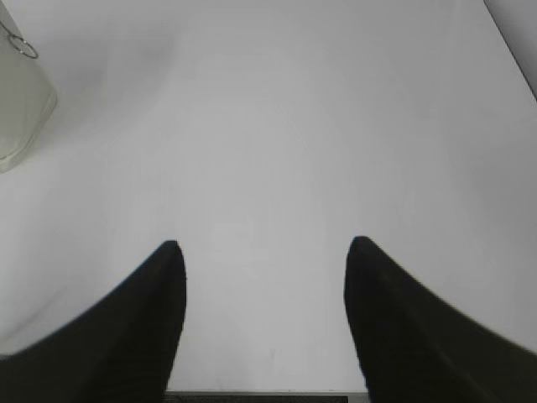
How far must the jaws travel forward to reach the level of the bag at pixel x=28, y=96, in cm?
About 30.6 cm, forward only.
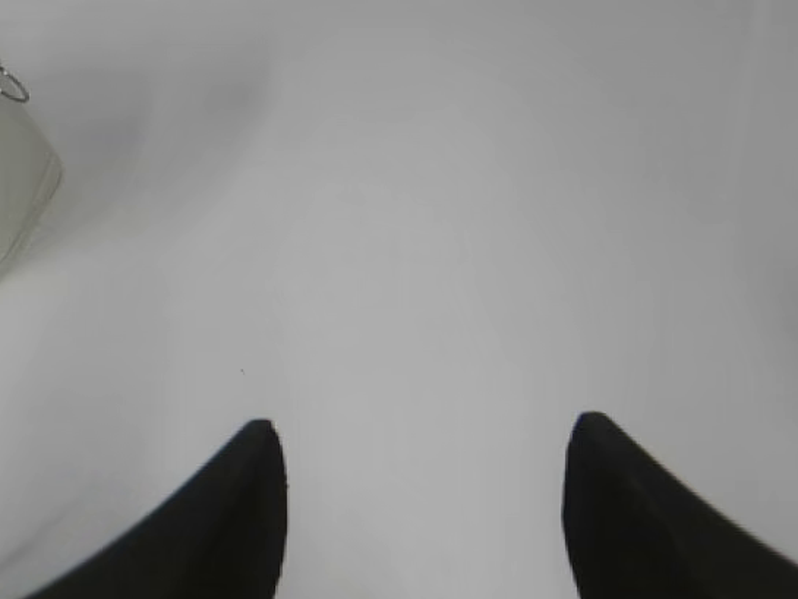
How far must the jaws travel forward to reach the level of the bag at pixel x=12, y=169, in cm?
About 30.6 cm, forward only.
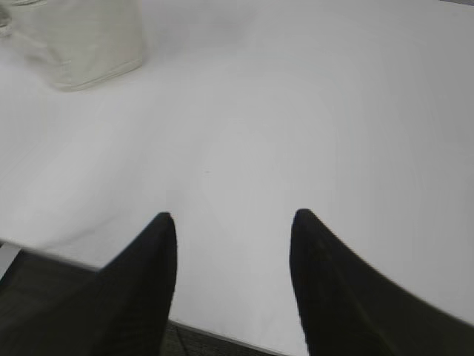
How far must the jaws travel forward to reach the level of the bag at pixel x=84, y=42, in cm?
About 30.7 cm, forward only.
